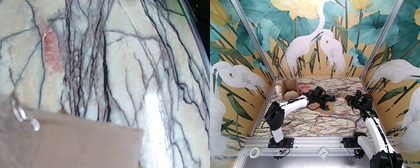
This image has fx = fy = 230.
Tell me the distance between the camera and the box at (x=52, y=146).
~8.0 centimeters
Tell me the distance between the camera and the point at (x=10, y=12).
~29.1 centimeters
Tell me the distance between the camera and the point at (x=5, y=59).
~26.6 centimeters
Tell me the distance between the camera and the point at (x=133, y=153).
~8.1 centimeters
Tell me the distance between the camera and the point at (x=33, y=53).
~27.4 centimeters
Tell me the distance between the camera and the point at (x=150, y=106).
~27.1 centimeters
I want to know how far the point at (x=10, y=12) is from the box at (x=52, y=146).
~26.9 centimeters
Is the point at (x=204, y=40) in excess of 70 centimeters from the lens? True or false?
false
